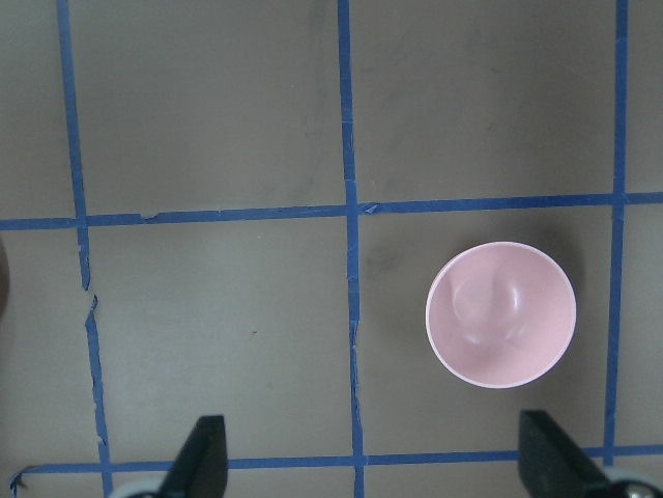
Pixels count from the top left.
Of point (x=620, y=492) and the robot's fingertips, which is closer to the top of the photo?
the robot's fingertips
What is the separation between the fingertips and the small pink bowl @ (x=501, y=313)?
12.1 inches
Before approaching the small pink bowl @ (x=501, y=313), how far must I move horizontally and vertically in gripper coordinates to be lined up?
5.4 inches to the right and 1.1 inches down
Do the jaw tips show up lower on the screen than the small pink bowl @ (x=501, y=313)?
yes
